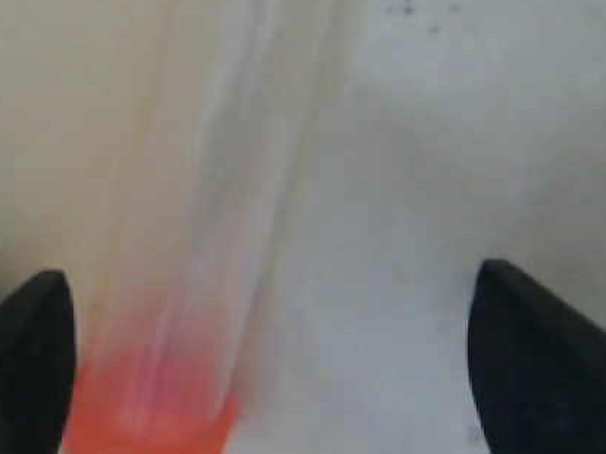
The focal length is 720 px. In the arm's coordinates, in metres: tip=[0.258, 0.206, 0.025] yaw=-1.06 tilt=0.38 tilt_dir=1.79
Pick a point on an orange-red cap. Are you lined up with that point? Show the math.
Orange-red cap: pixel (150, 434)
Going straight down, the gripper lands at: (306, 267)
Error right in the image ≈ -0.022 m
Error up in the image ≈ -0.029 m
Image right, in the arm's axes = (cos(yaw), sin(yaw)) = (cos(-1.06), sin(-1.06)) = (0.489, -0.872)
Image up, in the arm's axes = (-sin(yaw), cos(yaw)) = (0.872, 0.489)
Move = error right × image right + error up × image up = -0.022 × (0.489, -0.872) + (-0.029) × (0.872, 0.489) = (-0.036, 0.005) m
Target = tip + move = (0.258, 0.206) + (-0.036, 0.005) = (0.222, 0.211) m
Distance to move = √((-0.036)² + 0.005²) = 0.036 m
Lined up (within 0.02 m)? 0.036 ≥ 0.02, so no
